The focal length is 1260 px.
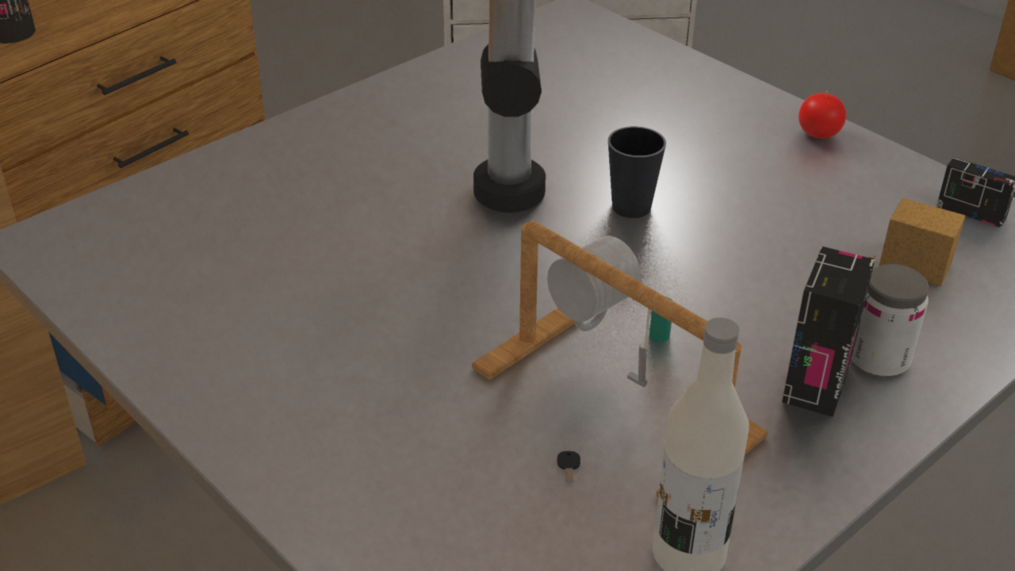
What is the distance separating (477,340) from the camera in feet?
5.105

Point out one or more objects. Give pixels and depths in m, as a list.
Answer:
- key (568,463): 1.390 m
- bottle (702,461): 1.163 m

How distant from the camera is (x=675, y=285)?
164.4 centimetres

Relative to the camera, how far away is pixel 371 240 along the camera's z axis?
1.718m

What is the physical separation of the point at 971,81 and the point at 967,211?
2.454m

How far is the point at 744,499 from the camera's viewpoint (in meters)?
1.354

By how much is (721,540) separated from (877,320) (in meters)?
0.372

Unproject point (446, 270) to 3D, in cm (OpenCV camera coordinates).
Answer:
(-8.2, -2.1, 166.8)

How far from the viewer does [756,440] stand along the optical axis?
1.410 meters

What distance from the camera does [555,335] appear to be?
1560 mm

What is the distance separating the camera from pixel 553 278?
4.747ft

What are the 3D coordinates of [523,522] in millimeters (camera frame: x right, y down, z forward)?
(17, 250, 1327)

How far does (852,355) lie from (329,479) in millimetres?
641

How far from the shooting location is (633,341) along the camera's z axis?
1557 millimetres

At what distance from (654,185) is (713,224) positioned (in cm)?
9.9

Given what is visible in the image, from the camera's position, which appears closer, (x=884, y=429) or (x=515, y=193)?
(x=884, y=429)

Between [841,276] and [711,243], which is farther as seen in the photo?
[711,243]

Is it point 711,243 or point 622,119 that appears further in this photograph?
point 622,119
